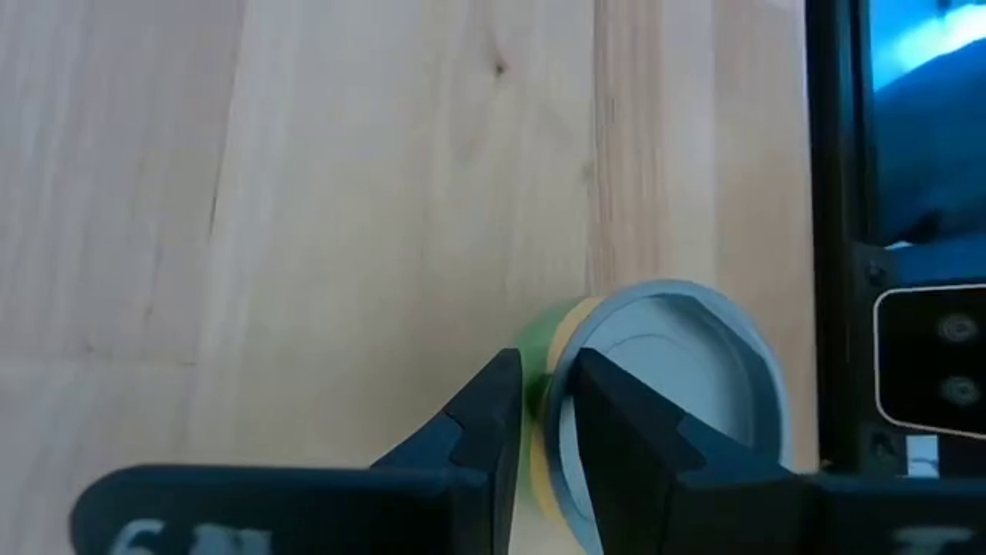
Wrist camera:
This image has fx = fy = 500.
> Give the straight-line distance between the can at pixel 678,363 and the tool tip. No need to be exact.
about 4 cm
